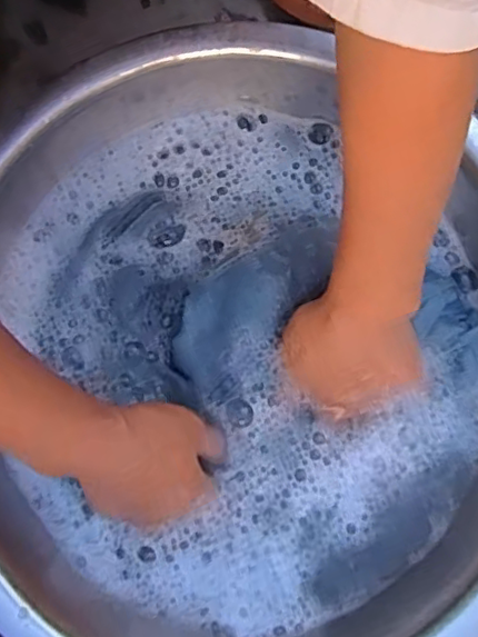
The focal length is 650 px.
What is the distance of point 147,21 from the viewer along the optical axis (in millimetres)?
530

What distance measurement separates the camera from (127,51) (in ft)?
1.28

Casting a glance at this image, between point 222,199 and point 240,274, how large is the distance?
0.06 meters

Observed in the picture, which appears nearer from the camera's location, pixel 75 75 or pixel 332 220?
pixel 75 75

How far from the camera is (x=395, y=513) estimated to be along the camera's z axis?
43.6 cm

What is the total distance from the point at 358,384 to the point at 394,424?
0.127ft

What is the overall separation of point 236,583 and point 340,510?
0.243ft

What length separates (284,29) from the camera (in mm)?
396

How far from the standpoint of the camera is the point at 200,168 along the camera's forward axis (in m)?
0.46

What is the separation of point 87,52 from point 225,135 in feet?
0.56

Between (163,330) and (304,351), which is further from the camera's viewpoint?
(163,330)

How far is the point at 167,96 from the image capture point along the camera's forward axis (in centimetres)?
47.3

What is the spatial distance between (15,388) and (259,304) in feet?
0.55

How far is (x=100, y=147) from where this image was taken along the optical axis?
45.9 centimetres

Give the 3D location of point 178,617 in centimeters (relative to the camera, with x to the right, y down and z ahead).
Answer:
(-3.7, 16.7, 43.2)

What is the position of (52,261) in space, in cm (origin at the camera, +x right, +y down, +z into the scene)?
(-13.0, -4.2, 45.2)

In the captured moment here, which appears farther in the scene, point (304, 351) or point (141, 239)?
point (141, 239)

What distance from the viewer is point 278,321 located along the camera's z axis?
0.43 m

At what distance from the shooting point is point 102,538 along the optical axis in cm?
43.9

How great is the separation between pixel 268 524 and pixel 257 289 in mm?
139

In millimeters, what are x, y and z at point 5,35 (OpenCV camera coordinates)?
(-206, -247, 524)
